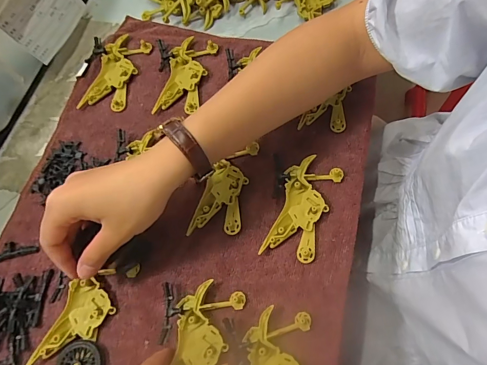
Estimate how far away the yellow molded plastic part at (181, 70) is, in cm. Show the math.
Opposite edges: (189, 36), (167, 109)
True size ≈ 8.9 cm
Size in the image = √((189 - 167)² + (109 - 36)²) = 76 px
Focal length ≈ 340 px
Depth = focal length · true size / size in the image = 340 · 8.9 / 76 = 39.8 cm
